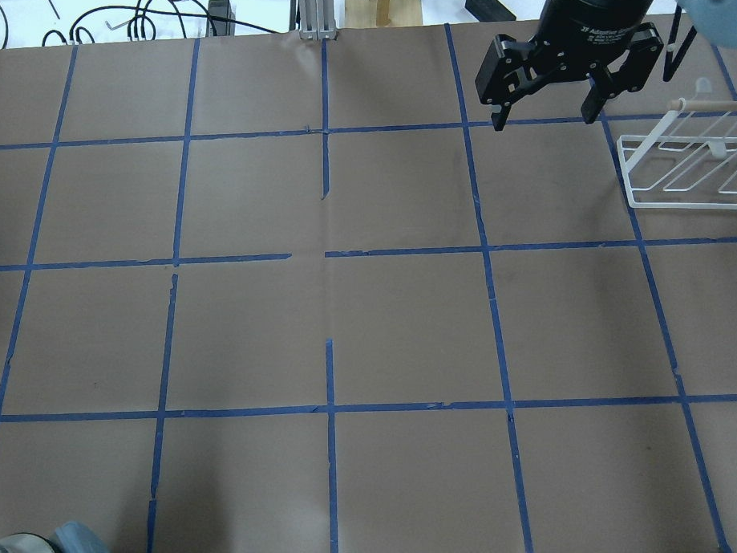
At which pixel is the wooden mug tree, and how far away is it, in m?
(382, 8), 1.144 m
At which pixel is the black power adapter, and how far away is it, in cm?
(481, 4), 116.2 cm
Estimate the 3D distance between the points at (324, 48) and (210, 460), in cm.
74.7
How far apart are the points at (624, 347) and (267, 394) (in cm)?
51.3
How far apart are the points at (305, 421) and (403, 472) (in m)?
0.147
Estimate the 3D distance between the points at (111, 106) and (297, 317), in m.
0.546
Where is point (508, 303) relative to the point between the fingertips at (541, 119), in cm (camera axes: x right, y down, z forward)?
5.7, 20.7, 26.3
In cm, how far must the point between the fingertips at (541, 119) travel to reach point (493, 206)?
34.0
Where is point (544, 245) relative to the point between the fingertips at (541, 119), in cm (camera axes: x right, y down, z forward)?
12.5, 11.9, 29.8
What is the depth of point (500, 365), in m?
0.799
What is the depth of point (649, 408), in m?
0.767
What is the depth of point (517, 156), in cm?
94.3
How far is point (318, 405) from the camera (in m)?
0.789
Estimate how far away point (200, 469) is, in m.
0.761
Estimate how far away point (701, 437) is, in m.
0.744
